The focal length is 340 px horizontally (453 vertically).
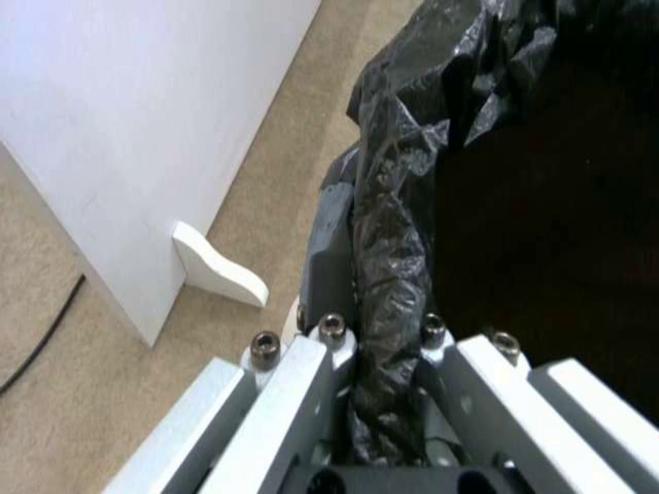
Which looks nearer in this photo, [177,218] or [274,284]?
[177,218]

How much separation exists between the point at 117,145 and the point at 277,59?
19.04 inches

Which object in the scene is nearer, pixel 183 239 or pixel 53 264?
pixel 183 239

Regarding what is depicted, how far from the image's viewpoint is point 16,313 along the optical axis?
1.773ft

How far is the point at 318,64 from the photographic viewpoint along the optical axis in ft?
2.883

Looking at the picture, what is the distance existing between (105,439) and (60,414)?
75 millimetres

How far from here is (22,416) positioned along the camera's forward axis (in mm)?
475

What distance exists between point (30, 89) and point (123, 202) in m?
0.135

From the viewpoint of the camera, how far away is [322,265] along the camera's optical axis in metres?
0.115

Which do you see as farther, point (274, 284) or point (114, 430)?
point (274, 284)

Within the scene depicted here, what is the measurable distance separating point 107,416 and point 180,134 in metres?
0.321

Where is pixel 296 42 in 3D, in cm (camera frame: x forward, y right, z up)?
(86.2, -8.3, 39.4)

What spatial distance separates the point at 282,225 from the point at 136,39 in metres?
0.339

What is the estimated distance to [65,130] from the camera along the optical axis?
302mm

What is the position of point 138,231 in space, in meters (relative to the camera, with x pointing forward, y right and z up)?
(0.426, -0.241, 0.015)

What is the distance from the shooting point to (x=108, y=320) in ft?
1.786

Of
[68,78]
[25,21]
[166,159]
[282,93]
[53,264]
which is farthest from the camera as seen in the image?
[282,93]

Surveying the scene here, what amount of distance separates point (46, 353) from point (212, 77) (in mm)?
409

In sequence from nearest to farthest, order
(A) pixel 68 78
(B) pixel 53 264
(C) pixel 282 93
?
1. (A) pixel 68 78
2. (B) pixel 53 264
3. (C) pixel 282 93

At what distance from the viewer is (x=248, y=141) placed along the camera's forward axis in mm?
707

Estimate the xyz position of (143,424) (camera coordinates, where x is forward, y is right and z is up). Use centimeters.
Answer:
(48.1, -26.5, -19.1)

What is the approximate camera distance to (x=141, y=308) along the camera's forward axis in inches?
18.15

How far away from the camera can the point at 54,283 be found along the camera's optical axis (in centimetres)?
56.9
